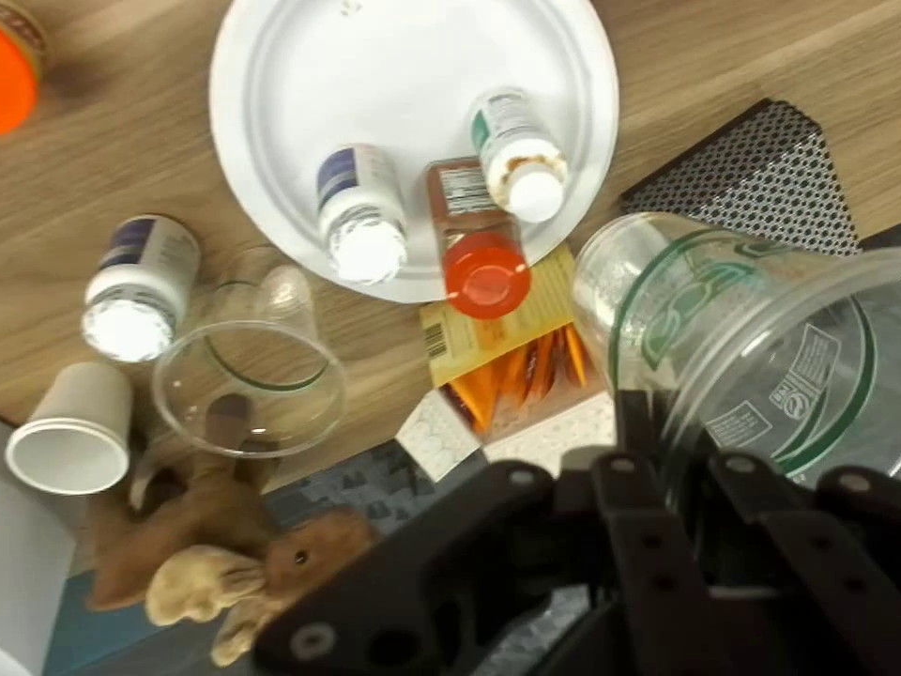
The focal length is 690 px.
Were the white bottle seen at 523,158 swapped with the white paper cup seen at 68,447, would the white bottle seen at 523,158 move toward the right side of the frame?

no

If a sideways scanning beam hits the white paper cup seen at 68,447 after the white bottle seen at 523,158, is it travelling toward the left or right?

left

